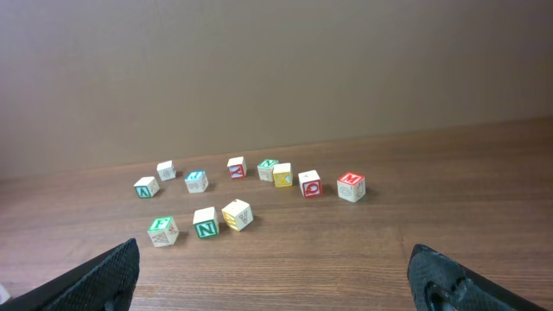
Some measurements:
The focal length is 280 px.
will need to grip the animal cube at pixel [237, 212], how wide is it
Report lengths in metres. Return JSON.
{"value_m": 0.043}

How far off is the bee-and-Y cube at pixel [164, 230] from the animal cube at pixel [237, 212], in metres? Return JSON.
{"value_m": 0.104}

